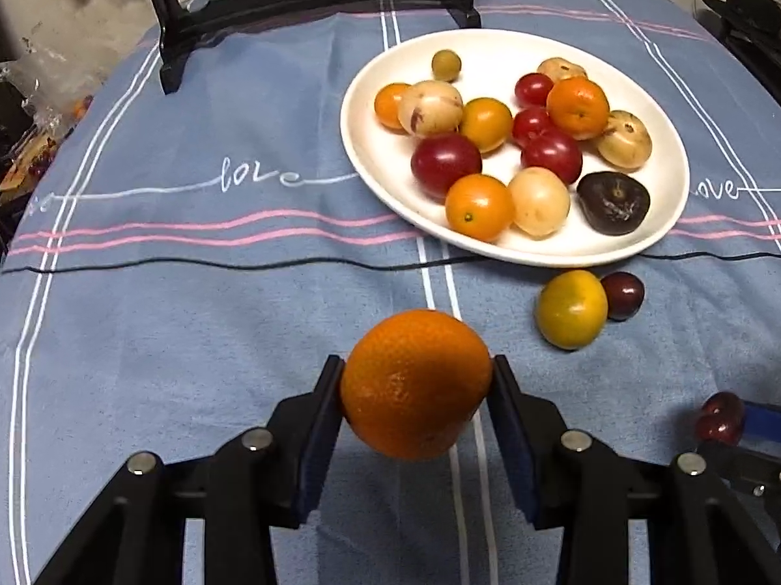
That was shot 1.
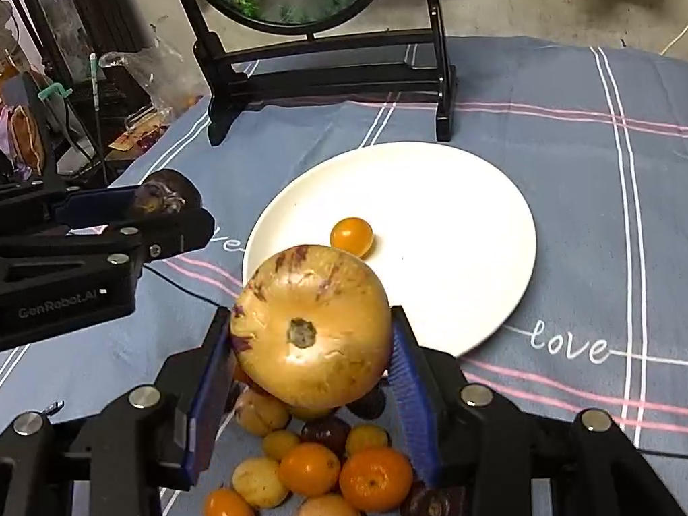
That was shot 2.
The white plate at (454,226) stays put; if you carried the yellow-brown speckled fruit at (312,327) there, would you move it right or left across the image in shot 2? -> right
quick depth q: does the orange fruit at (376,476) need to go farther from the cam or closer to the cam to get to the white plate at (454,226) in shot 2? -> farther
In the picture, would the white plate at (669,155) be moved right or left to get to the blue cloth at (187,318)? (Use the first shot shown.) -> left
